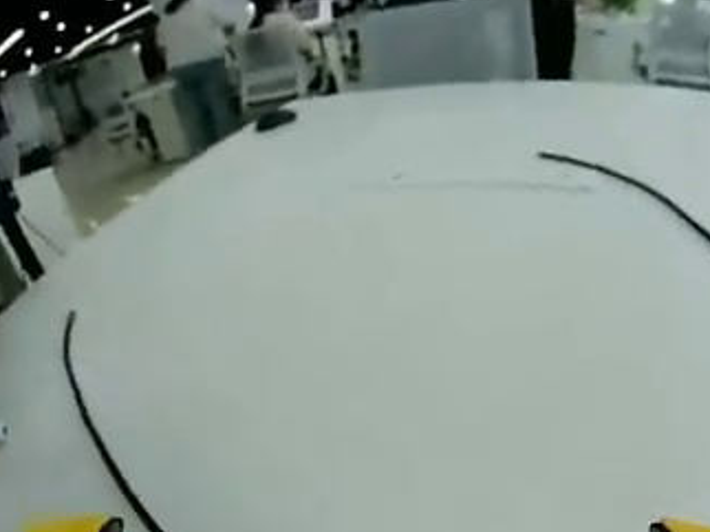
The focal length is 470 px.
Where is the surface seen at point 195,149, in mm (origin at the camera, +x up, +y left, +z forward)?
(986, 1327, 3656)

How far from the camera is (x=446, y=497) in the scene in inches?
8.25

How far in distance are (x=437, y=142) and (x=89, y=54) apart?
228.76 inches

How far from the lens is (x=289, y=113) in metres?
1.02

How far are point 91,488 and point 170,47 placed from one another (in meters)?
3.69

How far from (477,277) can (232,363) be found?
7.97 inches

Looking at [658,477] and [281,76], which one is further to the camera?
[281,76]

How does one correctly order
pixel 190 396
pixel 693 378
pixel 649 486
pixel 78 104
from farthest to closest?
pixel 78 104 > pixel 190 396 > pixel 693 378 > pixel 649 486

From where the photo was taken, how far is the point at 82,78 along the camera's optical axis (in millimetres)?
4701

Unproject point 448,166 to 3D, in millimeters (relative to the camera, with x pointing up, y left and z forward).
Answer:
(128, -119, 582)

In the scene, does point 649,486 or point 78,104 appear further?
point 78,104

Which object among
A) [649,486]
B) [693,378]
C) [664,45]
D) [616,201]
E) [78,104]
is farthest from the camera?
[78,104]

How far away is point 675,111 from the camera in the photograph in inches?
25.79

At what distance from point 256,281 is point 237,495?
23.0cm

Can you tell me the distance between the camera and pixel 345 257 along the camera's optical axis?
43.8cm

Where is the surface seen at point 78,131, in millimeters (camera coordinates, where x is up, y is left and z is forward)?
(1701, 3380, 4844)

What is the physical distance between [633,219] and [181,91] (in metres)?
3.65

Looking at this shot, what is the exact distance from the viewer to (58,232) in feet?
5.67

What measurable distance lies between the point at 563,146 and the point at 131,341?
22.34 inches

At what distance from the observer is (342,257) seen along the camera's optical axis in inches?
17.27

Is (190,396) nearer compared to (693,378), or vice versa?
(693,378)

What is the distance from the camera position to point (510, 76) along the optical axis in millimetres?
1023

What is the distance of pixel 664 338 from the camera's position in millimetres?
258
